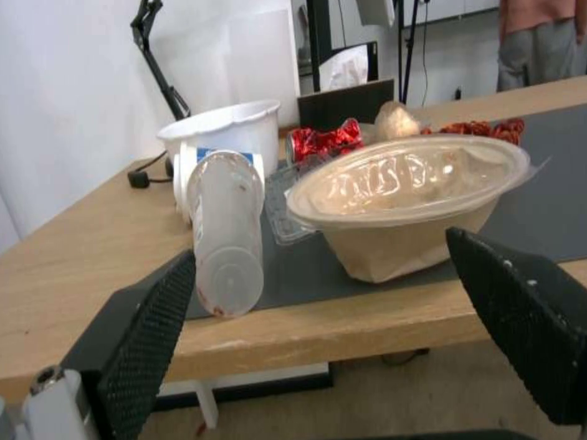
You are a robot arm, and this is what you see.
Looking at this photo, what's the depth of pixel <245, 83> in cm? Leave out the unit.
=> 78.1
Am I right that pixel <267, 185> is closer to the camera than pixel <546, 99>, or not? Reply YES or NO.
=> YES
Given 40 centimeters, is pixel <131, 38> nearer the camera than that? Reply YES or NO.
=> NO
